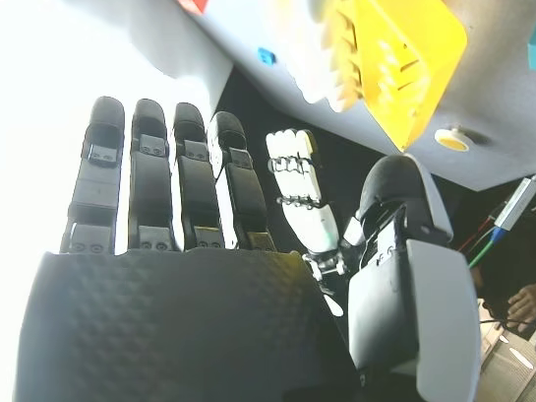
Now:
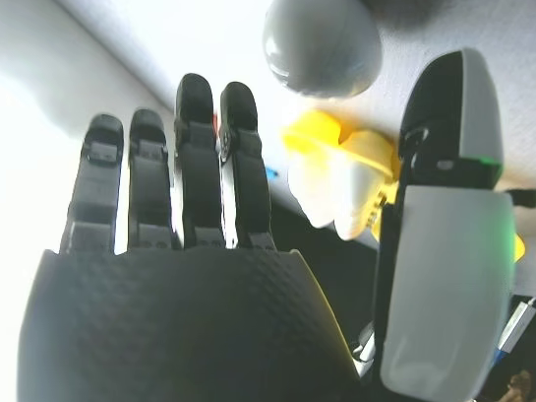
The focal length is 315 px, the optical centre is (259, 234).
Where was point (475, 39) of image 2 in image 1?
out of view
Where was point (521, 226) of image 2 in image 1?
[494, 45]
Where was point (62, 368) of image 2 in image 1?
on the gripper
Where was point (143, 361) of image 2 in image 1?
on the gripper
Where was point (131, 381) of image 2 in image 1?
on the gripper
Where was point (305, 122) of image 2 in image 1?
out of view
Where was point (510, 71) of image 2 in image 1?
out of view
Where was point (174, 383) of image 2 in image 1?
on the gripper
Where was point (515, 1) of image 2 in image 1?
out of view
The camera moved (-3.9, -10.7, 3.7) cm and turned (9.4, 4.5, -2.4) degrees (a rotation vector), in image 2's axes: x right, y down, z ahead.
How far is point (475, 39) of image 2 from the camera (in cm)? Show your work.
Match in image 1: out of view, so can't triangulate
Depth by eye ≈ 12.2 cm
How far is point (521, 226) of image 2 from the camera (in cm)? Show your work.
Match in image 1: (494, 45)
Lens distortion: too large to triangulate
Depth by eye ≈ 27.1 cm
